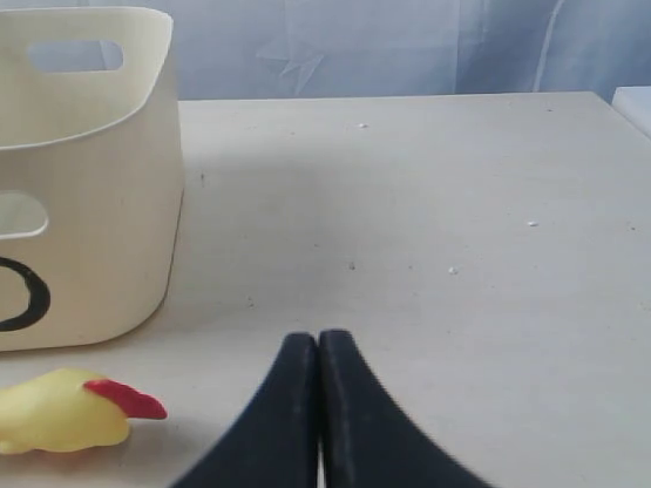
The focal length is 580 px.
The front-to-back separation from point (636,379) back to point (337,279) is 6.4 centimeters.
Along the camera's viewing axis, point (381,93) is 78.5 centimeters out.
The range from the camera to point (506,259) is 44.4 centimeters.
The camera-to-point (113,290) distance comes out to 35.1 centimeters.
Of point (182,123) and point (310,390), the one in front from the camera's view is point (310,390).
